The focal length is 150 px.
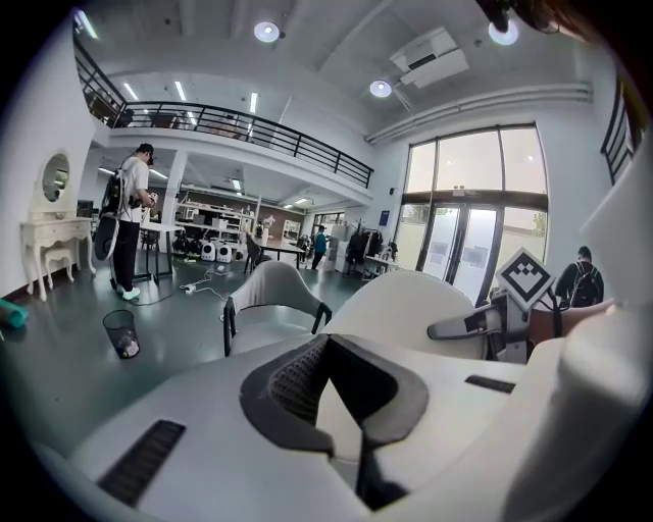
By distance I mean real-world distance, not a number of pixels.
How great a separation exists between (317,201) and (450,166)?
456.9 centimetres

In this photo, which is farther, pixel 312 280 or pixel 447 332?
pixel 312 280

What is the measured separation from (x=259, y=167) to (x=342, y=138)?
9.086 ft

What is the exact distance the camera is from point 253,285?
808mm

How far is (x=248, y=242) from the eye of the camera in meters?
2.229

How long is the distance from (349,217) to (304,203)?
6.167ft

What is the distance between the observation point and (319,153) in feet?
12.736

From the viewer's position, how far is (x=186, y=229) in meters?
2.990

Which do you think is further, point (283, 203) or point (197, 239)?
point (283, 203)

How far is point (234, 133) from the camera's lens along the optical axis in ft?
9.112

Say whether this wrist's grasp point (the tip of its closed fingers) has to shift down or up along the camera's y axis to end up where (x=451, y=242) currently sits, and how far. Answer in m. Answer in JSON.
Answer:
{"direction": "up", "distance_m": 0.454}

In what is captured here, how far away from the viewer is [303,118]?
3453 mm

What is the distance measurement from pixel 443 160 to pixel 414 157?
96.1 cm

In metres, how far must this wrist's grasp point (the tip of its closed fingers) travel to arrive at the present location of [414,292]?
0.196

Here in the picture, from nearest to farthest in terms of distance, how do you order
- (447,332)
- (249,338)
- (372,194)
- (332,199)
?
(447,332)
(249,338)
(372,194)
(332,199)

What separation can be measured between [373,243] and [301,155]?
10.268 feet

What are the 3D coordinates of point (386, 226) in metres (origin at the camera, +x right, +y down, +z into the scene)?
(1.666, -0.939, 4.102)

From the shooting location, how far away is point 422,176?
350.3 centimetres

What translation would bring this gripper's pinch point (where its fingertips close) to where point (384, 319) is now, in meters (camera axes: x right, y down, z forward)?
(0.084, 0.042, 0.119)

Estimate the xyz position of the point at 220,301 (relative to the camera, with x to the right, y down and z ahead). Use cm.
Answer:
(-125.5, 48.8, 159.1)

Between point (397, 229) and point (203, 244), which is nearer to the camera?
point (203, 244)

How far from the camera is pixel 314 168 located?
142.94 inches

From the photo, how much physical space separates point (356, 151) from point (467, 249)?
4272mm

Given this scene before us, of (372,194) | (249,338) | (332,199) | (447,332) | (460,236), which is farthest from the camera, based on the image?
(332,199)

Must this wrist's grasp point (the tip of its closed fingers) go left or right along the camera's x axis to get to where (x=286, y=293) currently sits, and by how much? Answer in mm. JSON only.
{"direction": "left", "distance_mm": 252}

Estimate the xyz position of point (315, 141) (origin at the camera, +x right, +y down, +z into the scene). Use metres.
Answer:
(-0.300, -3.301, 3.634)

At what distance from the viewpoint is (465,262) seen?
8.371 feet
